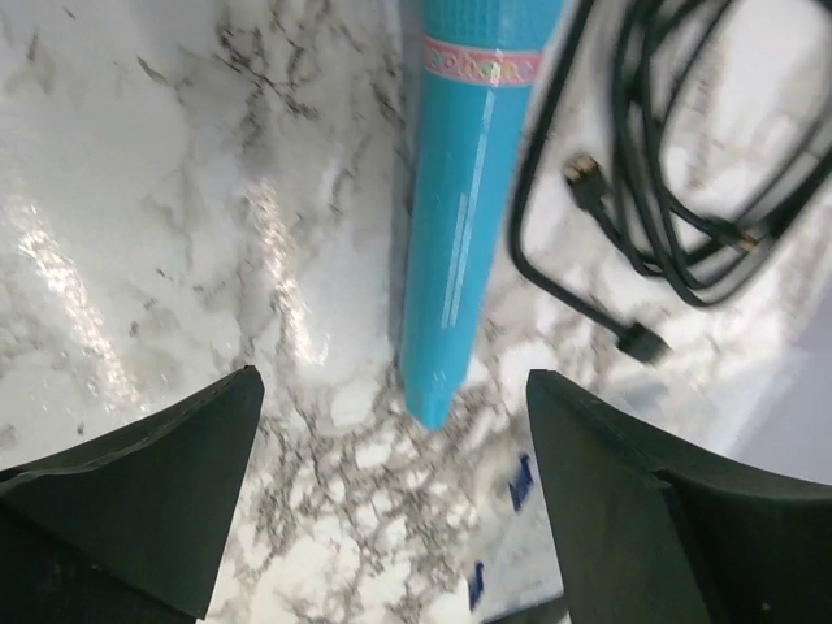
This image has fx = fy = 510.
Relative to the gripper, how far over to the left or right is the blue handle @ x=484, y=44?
24 mm to the right
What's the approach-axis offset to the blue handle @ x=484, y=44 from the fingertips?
about 68 mm
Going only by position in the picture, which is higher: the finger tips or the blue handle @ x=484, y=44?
the blue handle @ x=484, y=44
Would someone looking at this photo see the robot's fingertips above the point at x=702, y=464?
yes
